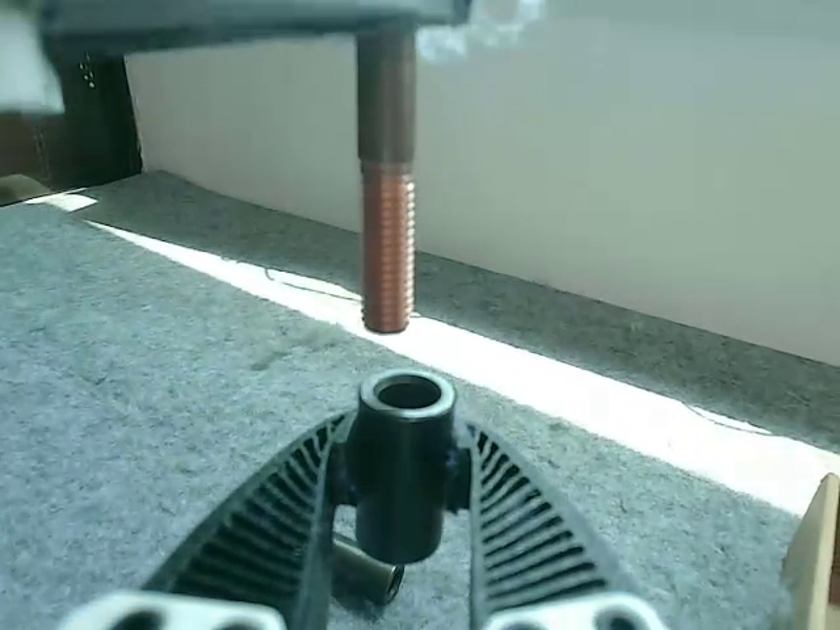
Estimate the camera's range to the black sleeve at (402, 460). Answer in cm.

10.8cm

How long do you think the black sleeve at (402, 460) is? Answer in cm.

3.8cm

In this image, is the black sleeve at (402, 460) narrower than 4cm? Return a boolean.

true

